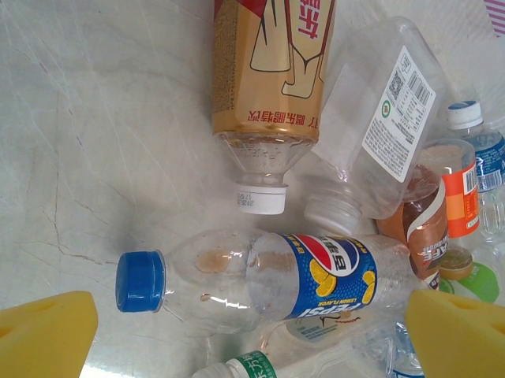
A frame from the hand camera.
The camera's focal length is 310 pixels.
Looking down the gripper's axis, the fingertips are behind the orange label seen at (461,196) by 18.6 cm.
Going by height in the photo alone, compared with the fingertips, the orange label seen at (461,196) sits higher.
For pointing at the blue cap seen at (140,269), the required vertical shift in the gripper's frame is down.
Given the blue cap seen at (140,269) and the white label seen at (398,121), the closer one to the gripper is the blue cap.
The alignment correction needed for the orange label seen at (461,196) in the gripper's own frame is 19.9 cm right and 5.8 cm down.
